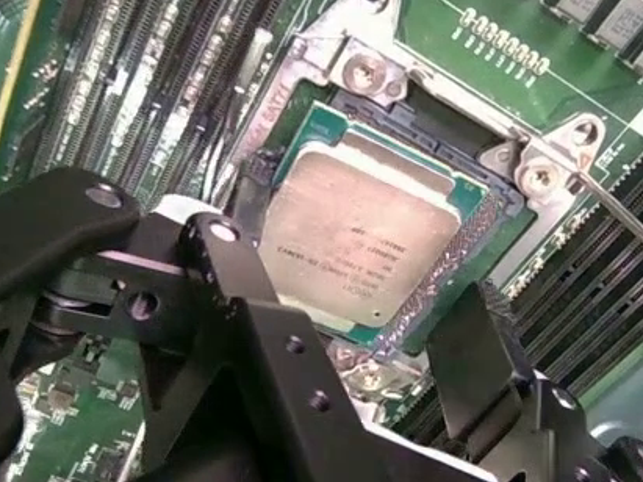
1. How much distance separates the camera from the cpu near (362,243)?
5.7 inches
2. Let me know how far beyond pixel (249,276) pixel (531,77) sits along the viewing direction.
1.1 inches
3. Determine whether pixel (243,291) or pixel (520,44) is closer to the camera.
pixel (243,291)
